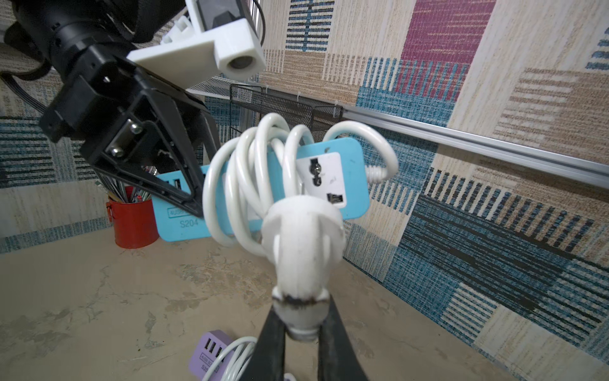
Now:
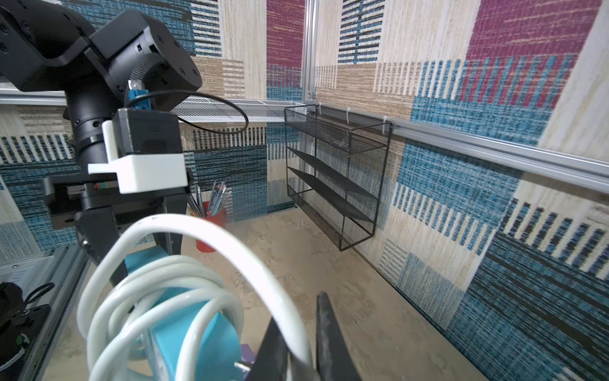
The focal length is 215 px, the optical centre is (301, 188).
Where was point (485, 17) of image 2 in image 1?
[415, 28]
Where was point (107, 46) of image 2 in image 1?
moved
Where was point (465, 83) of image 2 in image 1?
[399, 78]
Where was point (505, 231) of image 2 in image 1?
[425, 193]
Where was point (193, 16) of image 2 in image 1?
out of view
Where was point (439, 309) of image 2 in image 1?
[377, 265]
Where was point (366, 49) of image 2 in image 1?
[316, 39]
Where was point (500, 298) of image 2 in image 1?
[421, 245]
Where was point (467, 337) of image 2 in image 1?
[399, 282]
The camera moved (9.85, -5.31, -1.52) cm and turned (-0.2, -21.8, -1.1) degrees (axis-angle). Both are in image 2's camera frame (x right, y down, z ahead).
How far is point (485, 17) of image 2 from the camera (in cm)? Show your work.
In image 1: (415, 28)
Lens distortion: small, but non-square pixels can throw off triangulation
Depth ~ 33.6 cm
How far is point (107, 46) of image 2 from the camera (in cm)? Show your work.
In image 1: it moved, so can't triangulate
Depth ~ 19.5 cm
